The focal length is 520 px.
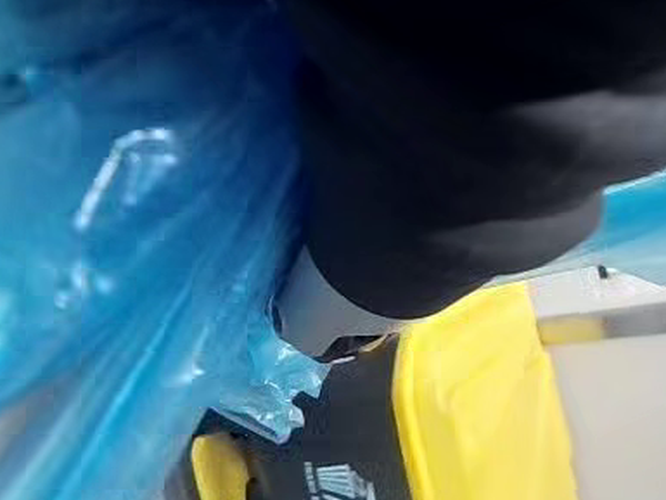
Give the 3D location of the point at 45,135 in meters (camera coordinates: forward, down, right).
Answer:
(0.086, -0.019, -0.048)

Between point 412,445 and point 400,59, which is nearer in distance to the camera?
point 400,59

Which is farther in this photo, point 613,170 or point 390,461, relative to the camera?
point 390,461

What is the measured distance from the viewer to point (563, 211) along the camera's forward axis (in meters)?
0.071

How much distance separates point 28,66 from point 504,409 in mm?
528

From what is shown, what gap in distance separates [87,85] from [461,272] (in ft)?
0.230

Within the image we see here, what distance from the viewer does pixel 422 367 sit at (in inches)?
18.51

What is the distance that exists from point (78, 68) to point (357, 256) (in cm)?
5.7

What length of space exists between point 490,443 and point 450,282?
1.489ft

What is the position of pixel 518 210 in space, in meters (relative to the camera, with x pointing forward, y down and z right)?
(0.069, -0.005, 0.024)

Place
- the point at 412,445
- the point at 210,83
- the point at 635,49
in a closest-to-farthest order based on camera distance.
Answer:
the point at 635,49 → the point at 210,83 → the point at 412,445

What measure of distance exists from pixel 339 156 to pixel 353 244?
1.9cm

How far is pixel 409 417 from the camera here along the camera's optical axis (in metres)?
0.466

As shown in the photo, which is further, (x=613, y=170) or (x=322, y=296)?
(x=322, y=296)

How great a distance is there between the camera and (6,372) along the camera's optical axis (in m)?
0.089

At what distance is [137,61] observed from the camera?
91 mm

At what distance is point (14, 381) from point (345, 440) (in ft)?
1.636

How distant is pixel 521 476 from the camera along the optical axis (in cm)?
53.1

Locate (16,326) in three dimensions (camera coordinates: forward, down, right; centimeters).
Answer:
(8.9, 1.3, -5.5)

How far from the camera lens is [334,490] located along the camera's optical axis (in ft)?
1.905

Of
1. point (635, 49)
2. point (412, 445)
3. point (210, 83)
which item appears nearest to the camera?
point (635, 49)

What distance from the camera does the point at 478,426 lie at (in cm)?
48.5

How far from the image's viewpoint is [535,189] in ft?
0.212
